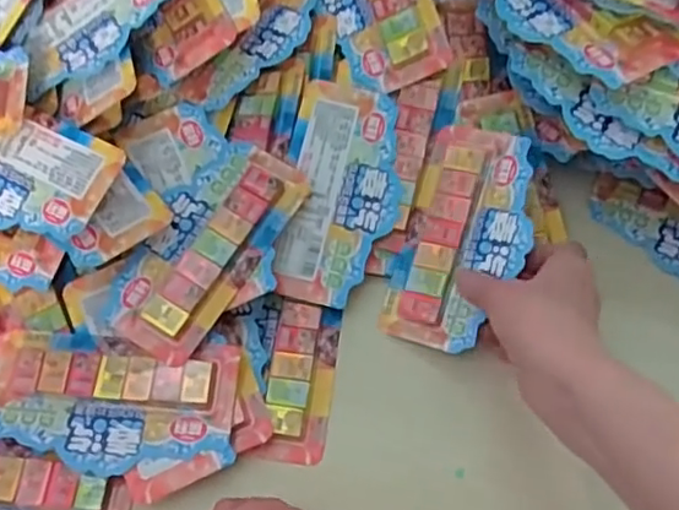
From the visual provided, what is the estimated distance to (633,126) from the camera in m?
0.416

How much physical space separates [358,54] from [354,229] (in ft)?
0.413

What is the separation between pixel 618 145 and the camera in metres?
0.419

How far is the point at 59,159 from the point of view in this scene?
43.6cm

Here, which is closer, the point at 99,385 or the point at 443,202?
the point at 99,385

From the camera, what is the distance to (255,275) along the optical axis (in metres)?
0.436

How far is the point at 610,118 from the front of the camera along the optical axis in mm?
426

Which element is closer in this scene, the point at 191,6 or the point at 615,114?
the point at 615,114

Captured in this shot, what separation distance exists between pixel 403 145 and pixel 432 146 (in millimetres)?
20

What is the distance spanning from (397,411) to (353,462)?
0.041m

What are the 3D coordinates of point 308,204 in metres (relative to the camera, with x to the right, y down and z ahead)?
(-0.020, -0.033, 0.459)

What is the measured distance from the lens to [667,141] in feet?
1.354

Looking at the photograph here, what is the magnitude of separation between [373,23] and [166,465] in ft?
1.038

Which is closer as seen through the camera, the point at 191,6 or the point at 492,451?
the point at 492,451

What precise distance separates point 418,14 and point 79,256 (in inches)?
10.59

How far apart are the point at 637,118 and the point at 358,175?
0.173 m

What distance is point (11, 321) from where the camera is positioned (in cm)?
44.9

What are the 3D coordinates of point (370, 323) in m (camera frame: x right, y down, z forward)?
(0.020, 0.044, 0.456)

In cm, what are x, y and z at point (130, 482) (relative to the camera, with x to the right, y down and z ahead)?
(-12.0, 13.1, 40.3)

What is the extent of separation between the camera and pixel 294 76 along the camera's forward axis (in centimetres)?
48.2

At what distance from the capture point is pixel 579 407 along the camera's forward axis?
31.4 cm
